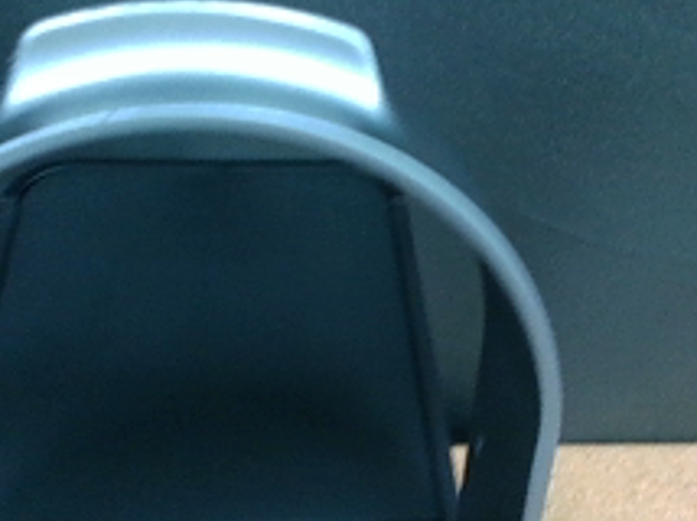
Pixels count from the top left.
- the lid handle at x=184, y=89 depth estimate: 14 cm.
- farther target (the spot at x=480, y=236, the spot at x=245, y=317): The spot at x=245, y=317.
- estimated depth of the spot at x=271, y=27: 14 cm.
- distance camera to the spot at x=346, y=1: 39 cm.
- viewer distance to the spot at x=125, y=369: 25 cm.
- distance camera to the spot at x=626, y=219: 45 cm.
